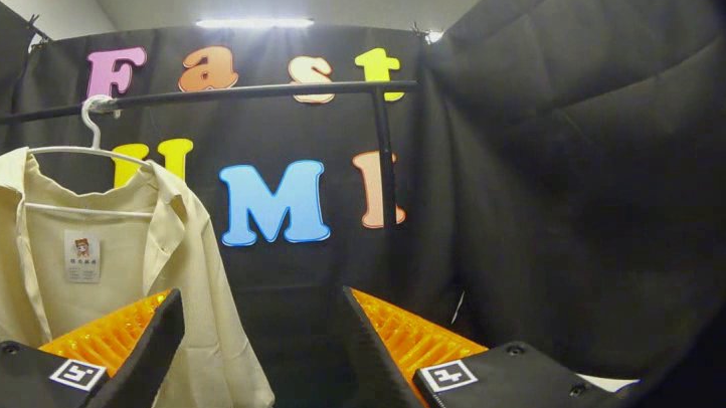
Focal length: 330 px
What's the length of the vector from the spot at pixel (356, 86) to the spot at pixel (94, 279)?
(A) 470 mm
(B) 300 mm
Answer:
(A) 470 mm
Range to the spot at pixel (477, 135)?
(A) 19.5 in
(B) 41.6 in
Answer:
(B) 41.6 in
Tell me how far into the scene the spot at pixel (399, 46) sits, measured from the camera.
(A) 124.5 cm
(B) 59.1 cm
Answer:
(A) 124.5 cm
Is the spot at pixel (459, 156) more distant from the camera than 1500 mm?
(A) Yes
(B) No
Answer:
(B) No
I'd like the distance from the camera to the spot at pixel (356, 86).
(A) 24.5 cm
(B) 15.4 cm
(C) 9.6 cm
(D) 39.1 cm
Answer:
(D) 39.1 cm
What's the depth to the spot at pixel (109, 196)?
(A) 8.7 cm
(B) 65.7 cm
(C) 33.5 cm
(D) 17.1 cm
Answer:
(C) 33.5 cm
